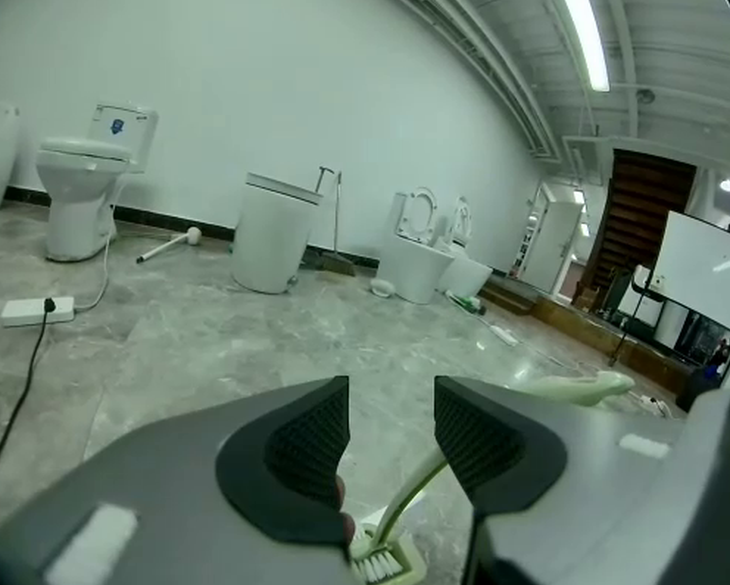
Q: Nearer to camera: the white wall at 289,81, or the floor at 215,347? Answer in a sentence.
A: Between the white wall at 289,81 and the floor at 215,347, the one more in the foreground is the floor.
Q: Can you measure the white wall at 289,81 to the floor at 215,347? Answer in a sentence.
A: The segment joining the white wall at 289,81 and the floor at 215,347 has a length of 165.2 cm.
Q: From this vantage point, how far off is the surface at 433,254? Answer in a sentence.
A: The camera is separated from the surface at 433,254 by 133.5 cm.
